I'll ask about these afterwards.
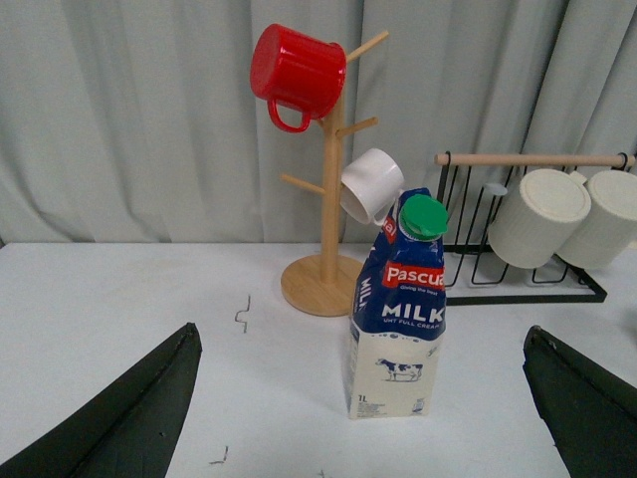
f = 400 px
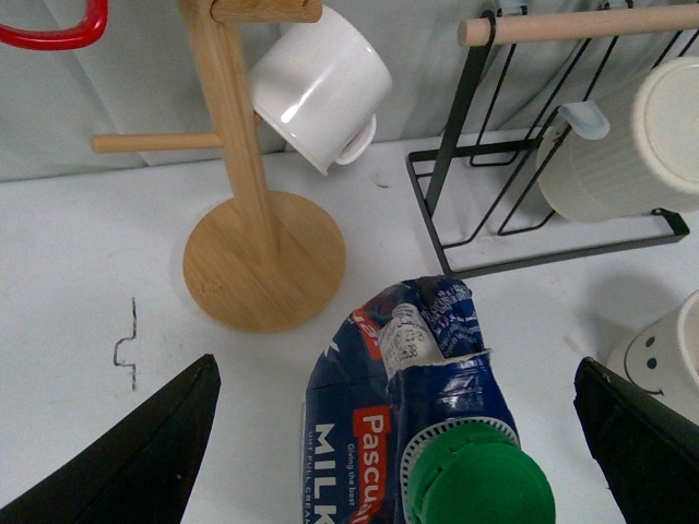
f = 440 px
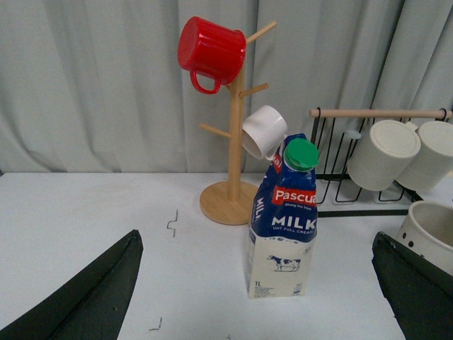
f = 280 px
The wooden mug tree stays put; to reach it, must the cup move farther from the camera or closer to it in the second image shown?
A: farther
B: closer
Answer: A
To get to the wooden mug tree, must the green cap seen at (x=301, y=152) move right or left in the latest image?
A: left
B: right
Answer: A
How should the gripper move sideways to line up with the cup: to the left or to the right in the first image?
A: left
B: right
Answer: A
